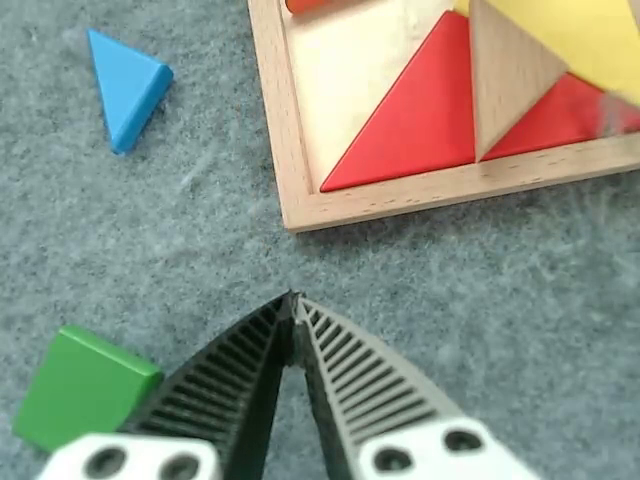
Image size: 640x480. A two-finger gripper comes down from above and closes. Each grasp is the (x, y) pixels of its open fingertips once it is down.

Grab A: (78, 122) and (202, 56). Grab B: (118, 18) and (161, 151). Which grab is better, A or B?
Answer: A

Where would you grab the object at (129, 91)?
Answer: [[80, 109], [205, 62]]

